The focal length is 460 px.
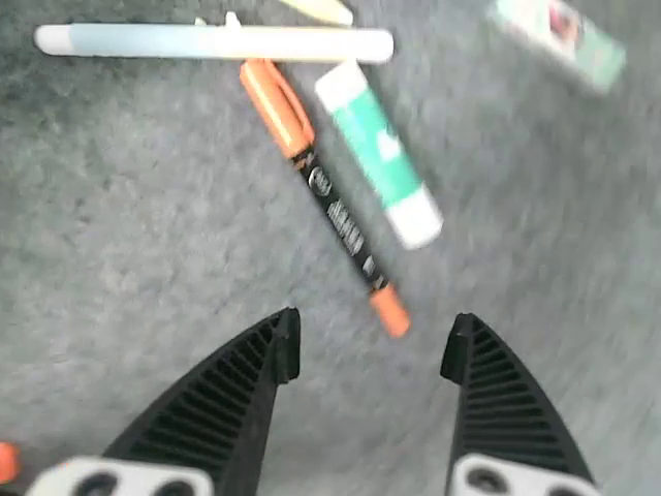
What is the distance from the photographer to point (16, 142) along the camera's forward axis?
0.675 ft

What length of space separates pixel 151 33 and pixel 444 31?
12.4 centimetres

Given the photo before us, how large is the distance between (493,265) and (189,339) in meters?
0.155

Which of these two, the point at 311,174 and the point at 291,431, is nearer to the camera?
the point at 311,174

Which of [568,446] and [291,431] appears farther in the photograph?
[291,431]

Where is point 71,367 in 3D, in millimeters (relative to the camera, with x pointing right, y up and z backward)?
(-132, -58, -230)

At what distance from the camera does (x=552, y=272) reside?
0.233m

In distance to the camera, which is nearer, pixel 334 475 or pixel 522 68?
pixel 522 68

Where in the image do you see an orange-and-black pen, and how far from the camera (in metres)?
(325, 202), 0.216 metres

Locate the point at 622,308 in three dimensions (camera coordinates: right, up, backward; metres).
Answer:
(0.144, -0.031, -0.240)

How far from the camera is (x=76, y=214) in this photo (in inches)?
8.43

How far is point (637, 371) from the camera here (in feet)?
0.816

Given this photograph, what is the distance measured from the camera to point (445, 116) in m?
0.214

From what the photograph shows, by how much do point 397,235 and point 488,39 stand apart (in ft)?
0.314

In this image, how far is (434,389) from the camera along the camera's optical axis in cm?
24.4

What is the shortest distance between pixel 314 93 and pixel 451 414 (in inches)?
6.99

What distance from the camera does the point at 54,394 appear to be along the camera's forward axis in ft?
0.764

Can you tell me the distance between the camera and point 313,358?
0.236m

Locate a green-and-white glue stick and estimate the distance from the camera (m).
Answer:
[376, 155], 0.203 m
